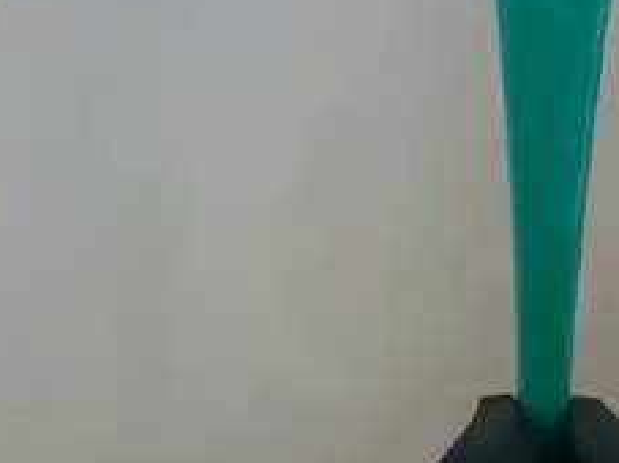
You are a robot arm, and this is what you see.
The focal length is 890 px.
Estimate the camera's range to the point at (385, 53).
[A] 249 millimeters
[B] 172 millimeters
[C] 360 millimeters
B
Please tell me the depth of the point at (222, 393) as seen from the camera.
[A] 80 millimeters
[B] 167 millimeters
B
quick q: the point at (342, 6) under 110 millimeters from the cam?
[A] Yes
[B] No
B
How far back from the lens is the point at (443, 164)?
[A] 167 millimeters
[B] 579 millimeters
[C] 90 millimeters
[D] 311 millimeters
A
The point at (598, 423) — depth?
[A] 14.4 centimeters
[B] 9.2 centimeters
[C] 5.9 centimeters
B
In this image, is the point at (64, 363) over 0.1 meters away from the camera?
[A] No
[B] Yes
B
